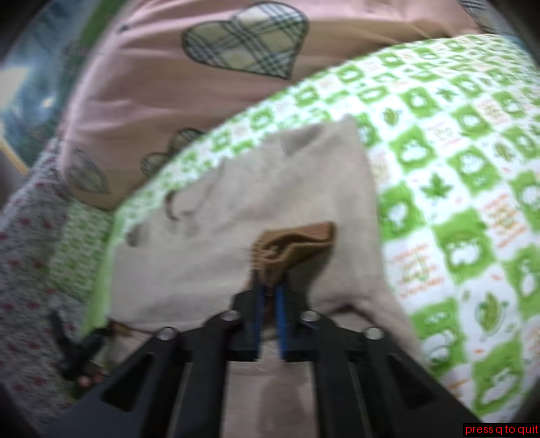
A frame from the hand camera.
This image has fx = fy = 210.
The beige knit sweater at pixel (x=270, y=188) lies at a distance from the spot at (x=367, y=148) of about ten centimetres.
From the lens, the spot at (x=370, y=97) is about nineteen centimetres away.
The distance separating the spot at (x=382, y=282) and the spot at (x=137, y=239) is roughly thirty-eight centimetres.
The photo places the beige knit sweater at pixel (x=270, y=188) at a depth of twenty centimetres.
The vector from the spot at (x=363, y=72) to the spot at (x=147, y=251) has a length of forty-three centimetres.
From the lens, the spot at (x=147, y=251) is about thirty centimetres away.
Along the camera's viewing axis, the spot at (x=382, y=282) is ten centimetres out.
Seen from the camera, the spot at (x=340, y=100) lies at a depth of twenty-two centimetres.
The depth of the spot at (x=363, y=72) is twenty-two centimetres.
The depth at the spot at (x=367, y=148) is seventeen centimetres.
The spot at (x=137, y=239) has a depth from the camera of thirty-three centimetres.
